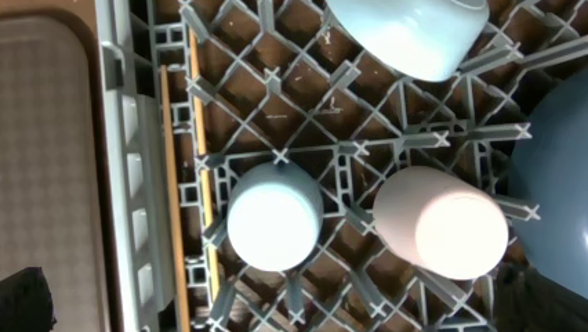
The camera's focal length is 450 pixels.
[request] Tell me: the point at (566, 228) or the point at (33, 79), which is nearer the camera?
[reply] point at (566, 228)
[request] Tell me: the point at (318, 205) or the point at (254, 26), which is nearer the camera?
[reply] point at (318, 205)
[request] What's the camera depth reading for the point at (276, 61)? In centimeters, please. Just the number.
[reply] 37.4
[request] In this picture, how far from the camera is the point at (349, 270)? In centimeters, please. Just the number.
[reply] 37.5
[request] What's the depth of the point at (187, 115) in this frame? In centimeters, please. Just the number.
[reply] 37.4
